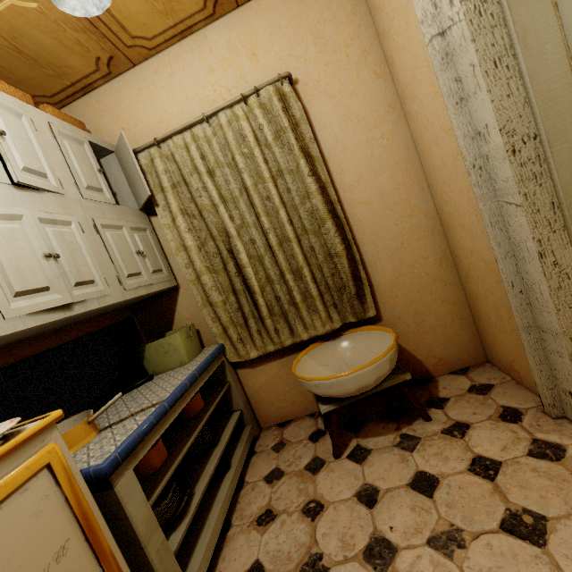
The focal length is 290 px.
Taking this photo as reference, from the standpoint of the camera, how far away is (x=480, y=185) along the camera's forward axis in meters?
1.31

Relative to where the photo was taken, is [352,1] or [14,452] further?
[352,1]

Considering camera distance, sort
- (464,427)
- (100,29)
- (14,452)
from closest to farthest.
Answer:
(14,452) → (464,427) → (100,29)

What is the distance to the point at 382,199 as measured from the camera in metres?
2.01

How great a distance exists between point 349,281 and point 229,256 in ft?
2.97

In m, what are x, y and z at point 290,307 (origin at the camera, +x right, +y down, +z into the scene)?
(0.03, 0.16, 2.11)

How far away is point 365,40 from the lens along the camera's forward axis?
6.16 feet

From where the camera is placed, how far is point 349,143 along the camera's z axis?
1981mm

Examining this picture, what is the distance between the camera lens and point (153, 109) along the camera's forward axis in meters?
2.10

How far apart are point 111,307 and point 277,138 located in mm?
1481

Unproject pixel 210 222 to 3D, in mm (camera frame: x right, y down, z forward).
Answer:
(-562, -469, 2127)

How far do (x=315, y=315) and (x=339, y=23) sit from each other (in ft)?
6.41

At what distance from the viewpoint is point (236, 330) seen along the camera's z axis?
220 cm

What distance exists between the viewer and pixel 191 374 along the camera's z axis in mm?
1686

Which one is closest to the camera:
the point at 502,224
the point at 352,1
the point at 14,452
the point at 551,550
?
the point at 14,452

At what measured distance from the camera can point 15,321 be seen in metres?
1.06

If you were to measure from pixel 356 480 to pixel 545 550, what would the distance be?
0.77m

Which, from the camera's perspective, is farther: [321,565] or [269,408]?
[269,408]

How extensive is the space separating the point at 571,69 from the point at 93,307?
2246 millimetres

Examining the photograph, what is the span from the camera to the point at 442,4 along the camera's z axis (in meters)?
1.19

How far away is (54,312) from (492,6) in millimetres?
2121

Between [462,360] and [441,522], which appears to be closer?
[441,522]

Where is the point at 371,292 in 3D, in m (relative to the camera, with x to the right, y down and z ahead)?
(0.63, 0.05, 2.11)
